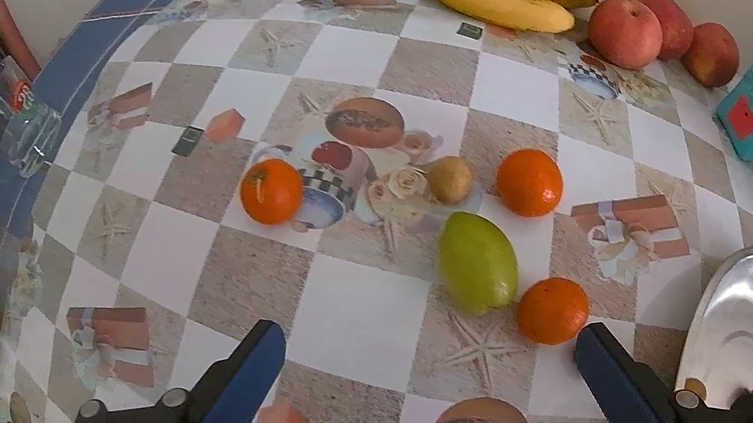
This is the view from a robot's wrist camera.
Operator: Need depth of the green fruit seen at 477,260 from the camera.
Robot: 6.3 inches
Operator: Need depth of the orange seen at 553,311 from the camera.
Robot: 6.2 inches
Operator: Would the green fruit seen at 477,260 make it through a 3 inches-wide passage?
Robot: yes
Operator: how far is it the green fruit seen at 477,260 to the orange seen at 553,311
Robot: 1.8 inches
